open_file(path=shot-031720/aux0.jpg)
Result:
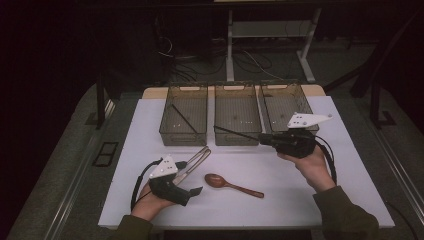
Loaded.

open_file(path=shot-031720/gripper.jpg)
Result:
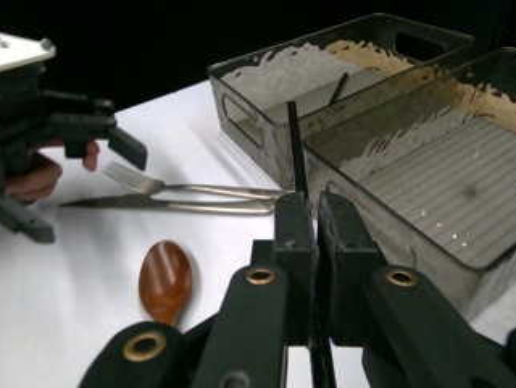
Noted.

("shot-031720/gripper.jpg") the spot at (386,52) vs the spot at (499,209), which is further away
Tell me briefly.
The spot at (386,52) is further away.
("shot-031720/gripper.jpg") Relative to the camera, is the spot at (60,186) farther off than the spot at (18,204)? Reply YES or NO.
YES.
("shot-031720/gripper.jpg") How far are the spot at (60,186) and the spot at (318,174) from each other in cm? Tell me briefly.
Roughly 29.8 centimetres in a straight line.
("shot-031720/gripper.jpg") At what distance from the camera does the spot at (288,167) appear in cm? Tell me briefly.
I'd say 32.0 centimetres.
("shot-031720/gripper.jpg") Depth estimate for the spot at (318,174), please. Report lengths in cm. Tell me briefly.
I'd say 26.1 centimetres.
